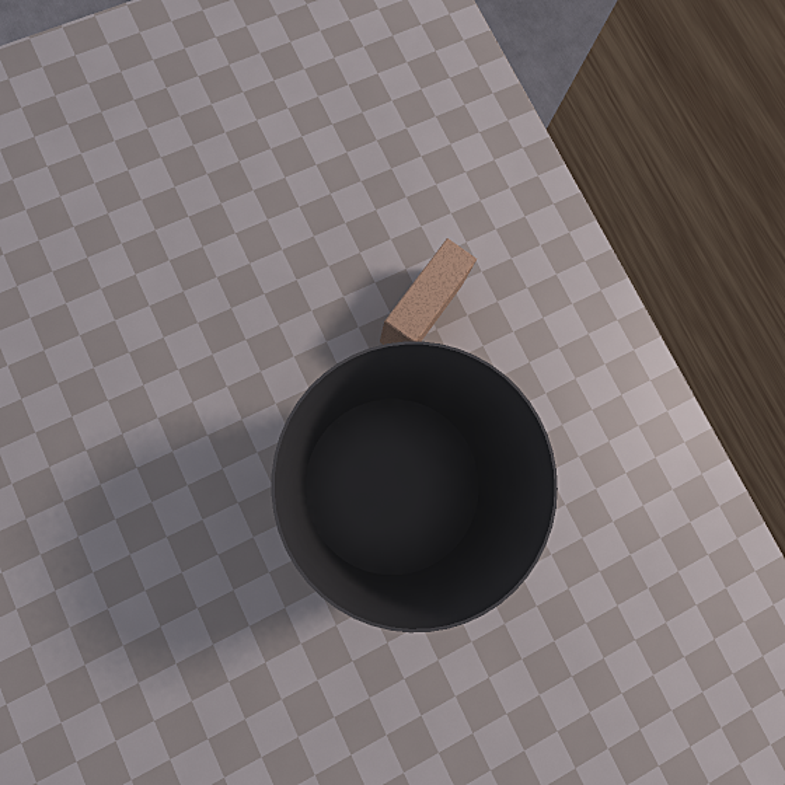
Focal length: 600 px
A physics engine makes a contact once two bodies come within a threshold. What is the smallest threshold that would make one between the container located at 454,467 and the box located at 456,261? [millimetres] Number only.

22

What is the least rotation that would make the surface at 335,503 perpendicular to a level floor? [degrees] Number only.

90

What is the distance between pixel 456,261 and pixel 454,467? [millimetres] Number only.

126

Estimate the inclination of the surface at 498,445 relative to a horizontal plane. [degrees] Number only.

88

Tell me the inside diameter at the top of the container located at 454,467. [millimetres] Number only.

116

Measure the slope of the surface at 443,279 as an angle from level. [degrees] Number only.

0

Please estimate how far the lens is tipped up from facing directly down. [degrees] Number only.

10

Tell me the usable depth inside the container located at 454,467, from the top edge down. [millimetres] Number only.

127

